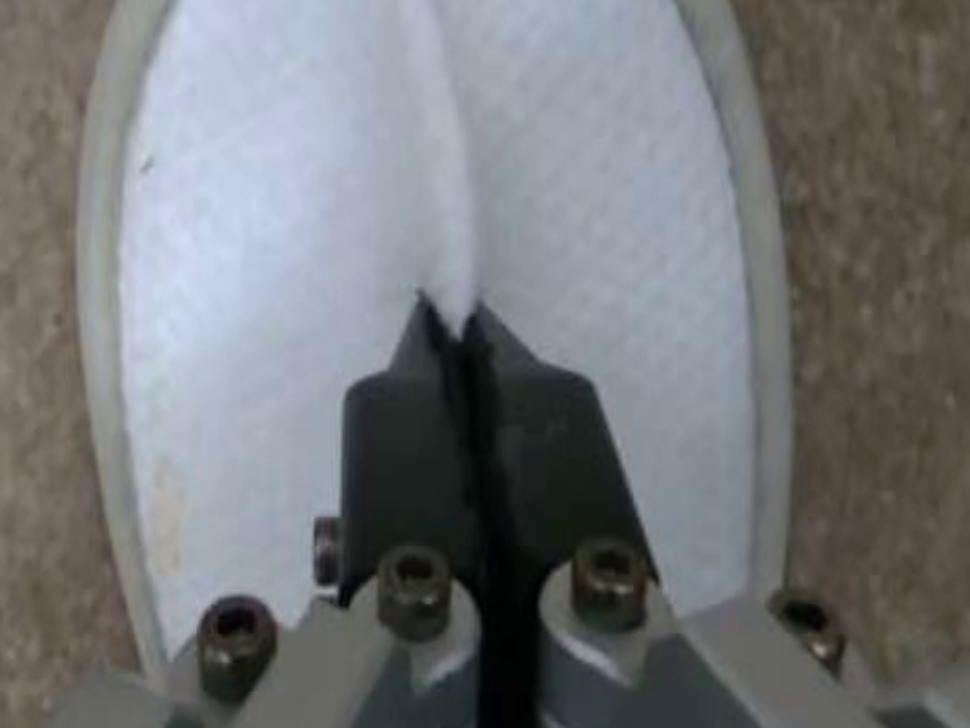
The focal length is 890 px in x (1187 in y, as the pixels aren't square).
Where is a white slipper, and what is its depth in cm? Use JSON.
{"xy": [423, 40], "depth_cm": 13.5}
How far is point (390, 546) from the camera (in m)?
0.098
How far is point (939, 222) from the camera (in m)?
0.157
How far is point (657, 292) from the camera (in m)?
0.147
